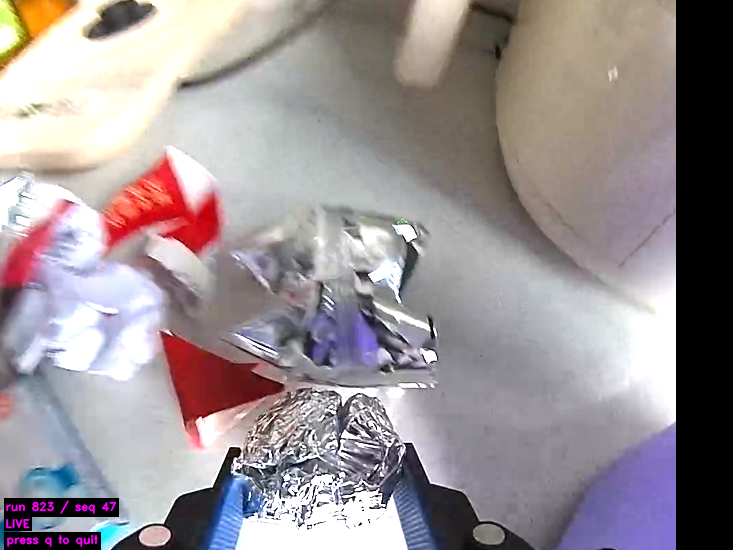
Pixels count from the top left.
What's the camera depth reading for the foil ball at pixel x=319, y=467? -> 9.9 cm
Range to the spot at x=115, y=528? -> 11.0 cm
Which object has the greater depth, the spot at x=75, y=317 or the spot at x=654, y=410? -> The spot at x=654, y=410
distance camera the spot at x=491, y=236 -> 19.3 cm
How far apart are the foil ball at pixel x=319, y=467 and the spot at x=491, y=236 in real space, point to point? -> 13.9 cm
